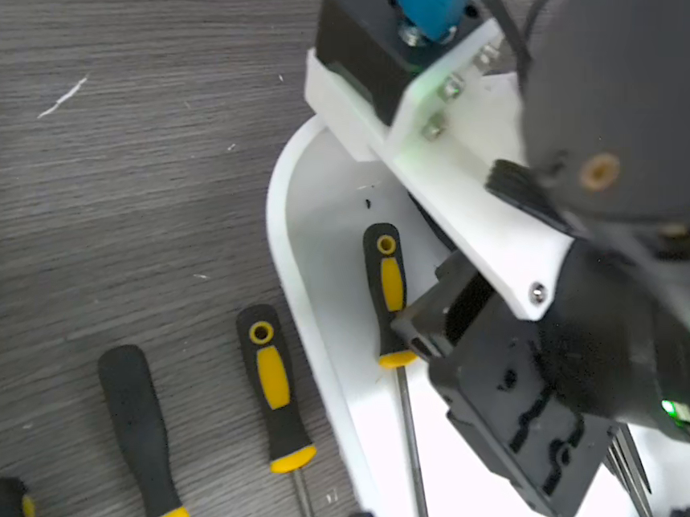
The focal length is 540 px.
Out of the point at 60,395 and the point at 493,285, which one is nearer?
the point at 493,285

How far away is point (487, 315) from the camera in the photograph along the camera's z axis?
5.52 inches

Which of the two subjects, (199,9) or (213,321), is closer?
(213,321)

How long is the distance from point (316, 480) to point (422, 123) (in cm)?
15.2

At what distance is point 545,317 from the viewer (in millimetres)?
137

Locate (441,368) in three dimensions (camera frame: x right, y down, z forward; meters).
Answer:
(0.026, 0.027, 0.142)

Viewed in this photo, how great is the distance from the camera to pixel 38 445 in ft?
0.74

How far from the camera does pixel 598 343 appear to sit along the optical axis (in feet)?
0.40

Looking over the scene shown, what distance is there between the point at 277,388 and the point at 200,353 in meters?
0.03

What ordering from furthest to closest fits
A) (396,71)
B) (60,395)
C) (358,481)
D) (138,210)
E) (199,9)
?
(199,9), (138,210), (60,395), (358,481), (396,71)

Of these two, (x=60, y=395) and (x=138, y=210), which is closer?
(x=60, y=395)

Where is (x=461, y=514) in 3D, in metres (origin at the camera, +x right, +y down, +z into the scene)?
(0.052, 0.105, 0.235)

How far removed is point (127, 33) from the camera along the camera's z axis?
27.5cm

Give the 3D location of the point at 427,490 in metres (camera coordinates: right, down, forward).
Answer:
(0.037, 0.093, 0.235)

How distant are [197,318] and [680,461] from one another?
0.23m

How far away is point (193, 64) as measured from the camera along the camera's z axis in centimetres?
27.8

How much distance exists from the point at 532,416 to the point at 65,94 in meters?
0.22

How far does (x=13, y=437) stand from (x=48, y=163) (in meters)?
0.09

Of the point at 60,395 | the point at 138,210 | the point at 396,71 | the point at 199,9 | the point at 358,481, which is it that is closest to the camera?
the point at 396,71

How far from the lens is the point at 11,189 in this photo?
24.8 cm

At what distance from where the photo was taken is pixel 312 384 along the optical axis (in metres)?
0.24

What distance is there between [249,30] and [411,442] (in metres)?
0.20

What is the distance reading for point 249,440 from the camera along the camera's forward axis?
235 millimetres
